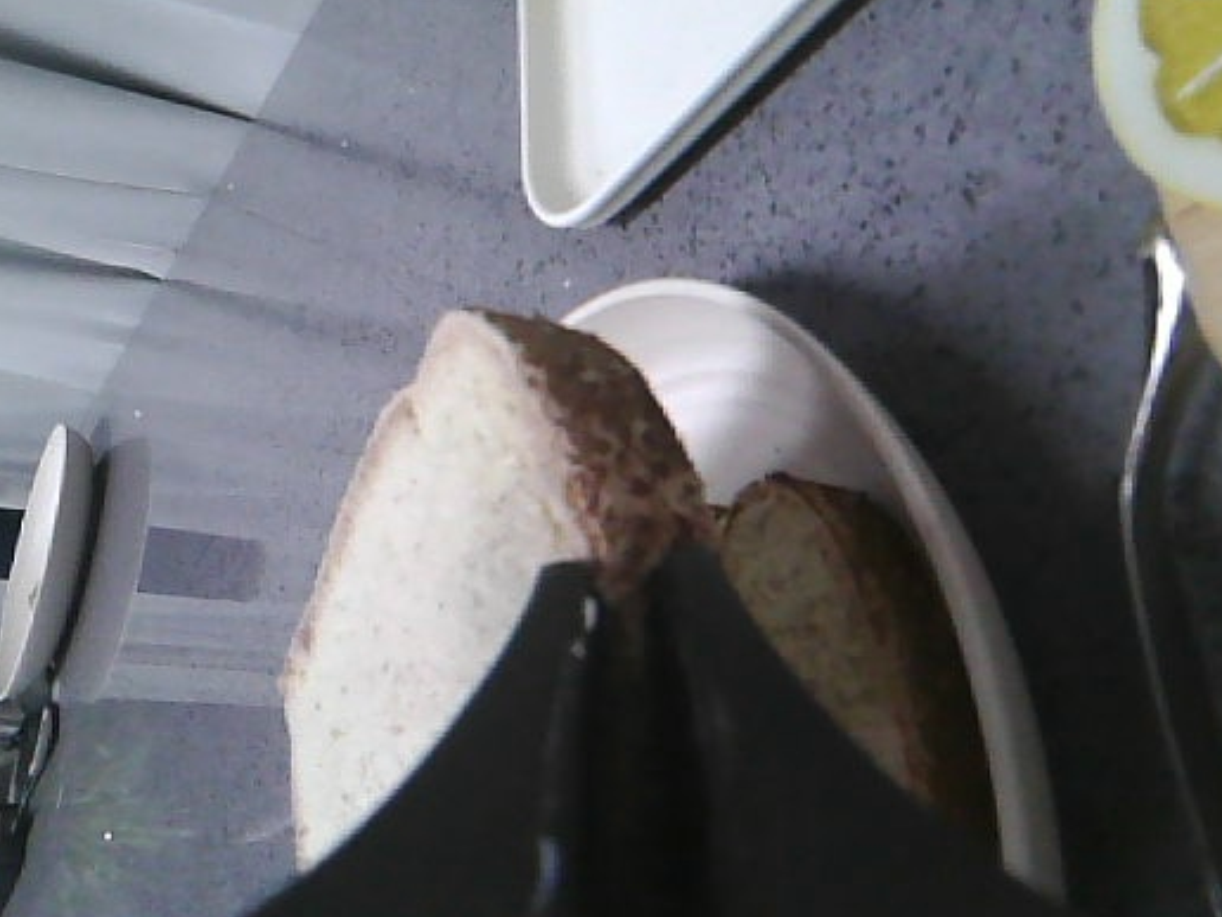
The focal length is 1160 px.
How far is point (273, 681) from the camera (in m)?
0.450
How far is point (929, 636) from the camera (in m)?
0.159
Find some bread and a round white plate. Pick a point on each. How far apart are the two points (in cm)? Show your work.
Bread: at (526, 453), depth ≈ 13.1 cm
Round white plate: at (53, 529), depth ≈ 90.0 cm
Offset in the image plane ≈ 44.5 cm
Depth offset = 90.0 - 13.1 = 76.9 cm
Distance = √(offset in the image plane² + depth offset²) = √(44.5² + 76.9²) = 88.8 cm
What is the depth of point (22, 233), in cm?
82.3
